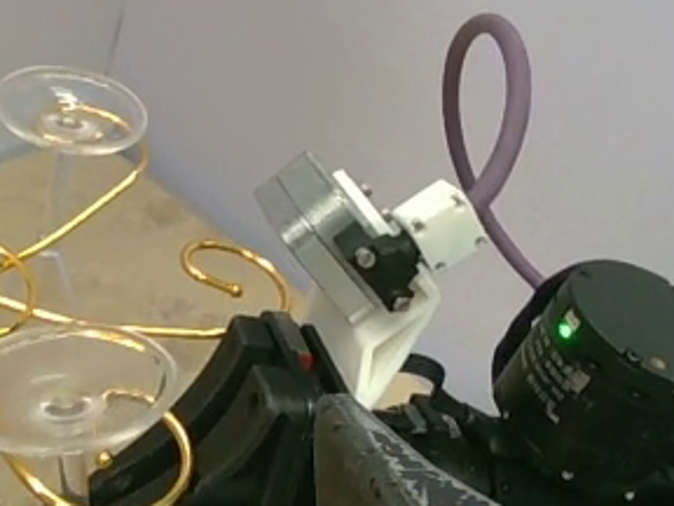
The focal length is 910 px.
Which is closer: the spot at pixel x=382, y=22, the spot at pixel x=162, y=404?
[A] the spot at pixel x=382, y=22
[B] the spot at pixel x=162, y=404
B
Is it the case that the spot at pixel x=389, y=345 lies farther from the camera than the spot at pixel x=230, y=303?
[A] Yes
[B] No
B
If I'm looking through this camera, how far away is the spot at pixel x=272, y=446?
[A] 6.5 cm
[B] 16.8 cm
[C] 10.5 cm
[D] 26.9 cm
D
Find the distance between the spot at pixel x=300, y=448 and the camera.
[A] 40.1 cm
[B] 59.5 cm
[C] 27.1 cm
C
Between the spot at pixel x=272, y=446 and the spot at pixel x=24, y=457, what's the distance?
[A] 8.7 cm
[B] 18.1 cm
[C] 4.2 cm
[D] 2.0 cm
A
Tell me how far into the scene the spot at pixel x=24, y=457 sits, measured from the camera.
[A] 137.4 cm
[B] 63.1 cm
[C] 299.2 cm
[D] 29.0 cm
D
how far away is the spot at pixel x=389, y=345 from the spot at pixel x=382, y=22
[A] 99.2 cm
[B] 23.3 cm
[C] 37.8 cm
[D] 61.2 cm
D
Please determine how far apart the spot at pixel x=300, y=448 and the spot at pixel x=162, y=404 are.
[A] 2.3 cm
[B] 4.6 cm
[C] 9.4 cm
B
